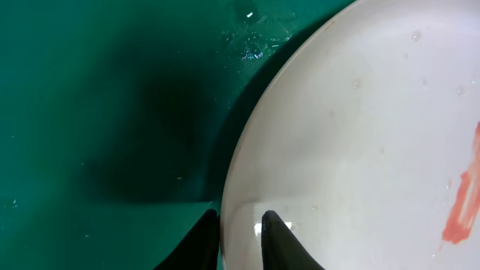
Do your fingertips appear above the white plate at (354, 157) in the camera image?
No.
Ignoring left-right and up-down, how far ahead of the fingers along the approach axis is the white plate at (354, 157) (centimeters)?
Around 2.2 cm to go.
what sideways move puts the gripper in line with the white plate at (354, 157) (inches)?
2.0 in to the right.
